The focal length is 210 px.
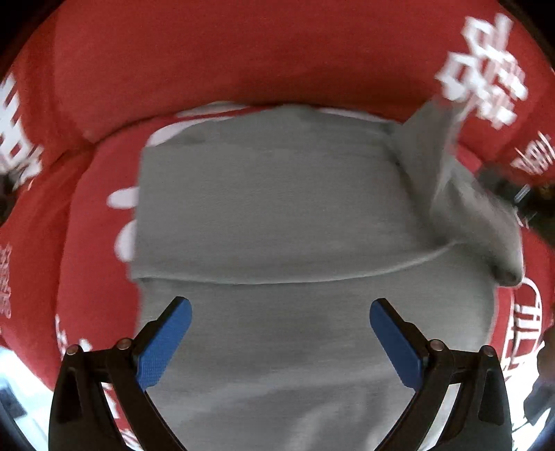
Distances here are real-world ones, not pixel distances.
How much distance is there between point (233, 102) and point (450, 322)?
35.6 centimetres

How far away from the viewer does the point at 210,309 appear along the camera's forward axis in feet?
0.525

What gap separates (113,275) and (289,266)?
194 mm

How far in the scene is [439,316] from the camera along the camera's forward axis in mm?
164

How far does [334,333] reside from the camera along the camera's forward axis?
15.7 centimetres

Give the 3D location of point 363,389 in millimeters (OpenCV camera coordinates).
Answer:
(68, 121, 128)

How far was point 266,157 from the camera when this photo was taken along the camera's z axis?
0.202 m

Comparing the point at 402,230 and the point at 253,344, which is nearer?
the point at 253,344

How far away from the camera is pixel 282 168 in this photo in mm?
199

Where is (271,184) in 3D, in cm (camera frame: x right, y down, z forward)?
(-0.6, -4.9, 19.4)

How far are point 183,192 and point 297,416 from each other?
21.6 centimetres

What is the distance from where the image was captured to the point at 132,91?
165mm

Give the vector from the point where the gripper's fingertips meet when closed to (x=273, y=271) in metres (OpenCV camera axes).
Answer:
(-0.004, -0.007, 0.040)

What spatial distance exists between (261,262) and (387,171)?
0.546ft

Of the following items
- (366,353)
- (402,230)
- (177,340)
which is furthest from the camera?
(402,230)

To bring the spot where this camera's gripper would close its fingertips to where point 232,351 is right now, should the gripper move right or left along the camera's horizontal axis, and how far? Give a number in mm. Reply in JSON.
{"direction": "left", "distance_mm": 35}

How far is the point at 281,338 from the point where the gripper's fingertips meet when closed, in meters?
0.050

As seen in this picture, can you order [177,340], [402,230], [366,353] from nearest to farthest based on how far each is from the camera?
[177,340]
[366,353]
[402,230]

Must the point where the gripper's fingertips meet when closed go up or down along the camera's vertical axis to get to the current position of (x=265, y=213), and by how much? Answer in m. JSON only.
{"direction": "up", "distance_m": 0.055}

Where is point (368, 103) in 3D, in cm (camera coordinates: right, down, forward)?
(10.8, -16.0, 20.3)

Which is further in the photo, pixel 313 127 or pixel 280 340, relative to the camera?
pixel 313 127

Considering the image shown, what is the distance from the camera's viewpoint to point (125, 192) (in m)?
0.213

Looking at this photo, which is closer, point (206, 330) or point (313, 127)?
point (206, 330)

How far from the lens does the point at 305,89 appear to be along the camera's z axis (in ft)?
0.638

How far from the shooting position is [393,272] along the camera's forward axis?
175 mm

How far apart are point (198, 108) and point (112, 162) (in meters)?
0.152

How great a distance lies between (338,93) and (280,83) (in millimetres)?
65
